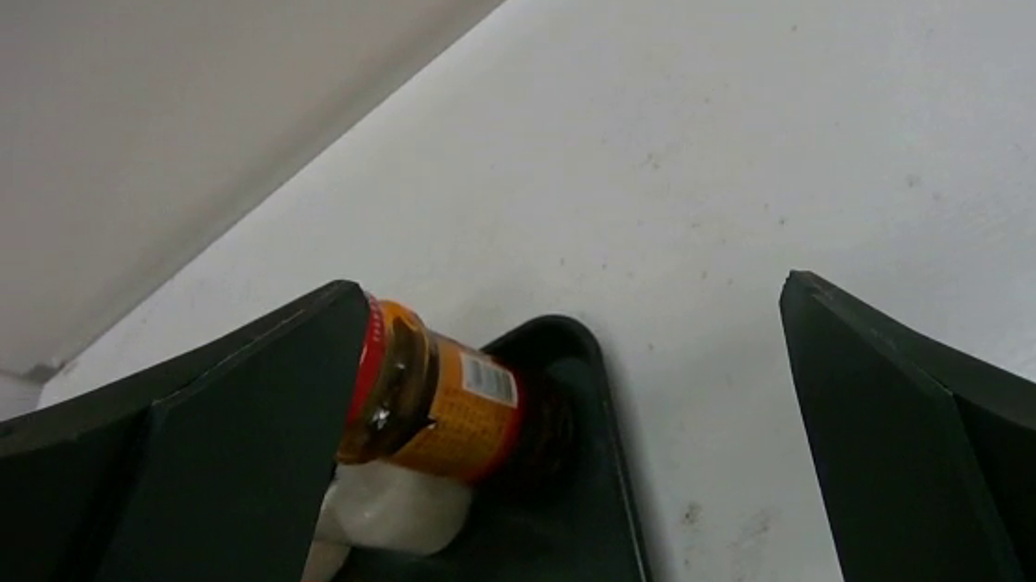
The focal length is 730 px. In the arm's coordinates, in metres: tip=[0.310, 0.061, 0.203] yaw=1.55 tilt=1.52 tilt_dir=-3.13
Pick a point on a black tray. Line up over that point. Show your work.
Black tray: pixel (569, 553)
Where the gripper would land: (881, 484)
Gap right in the picture ≈ -0.144 m
Gap up in the picture ≈ -0.006 m
Picture right, in the arm's axes = (cos(yaw), sin(yaw)) = (cos(1.55), sin(1.55)) = (0.021, 1.000)
Picture up, in the arm's axes = (-sin(yaw), cos(yaw)) = (-1.000, 0.021)
Move = gap right · picture right + gap up · picture up = -0.144 · (0.021, 1.000) + (-0.006) · (-1.000, 0.021) = (0.003, -0.144) m
Goal = tip + move = (0.310, 0.061) + (0.003, -0.144) = (0.313, -0.083) m
Length of the move = √(0.003² + (-0.144)²) = 0.144 m
Lined up before the move (within 0.02 m)? 0.144 ≥ 0.02, so no
